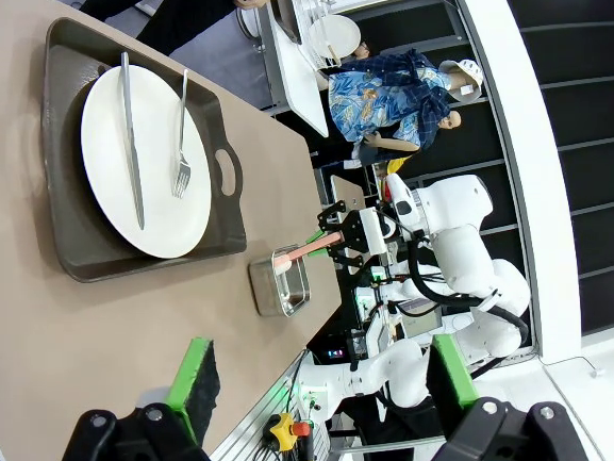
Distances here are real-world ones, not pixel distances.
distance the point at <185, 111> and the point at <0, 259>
roughly 37 centimeters
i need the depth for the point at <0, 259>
roughly 25 centimeters
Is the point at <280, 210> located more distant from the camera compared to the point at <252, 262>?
yep
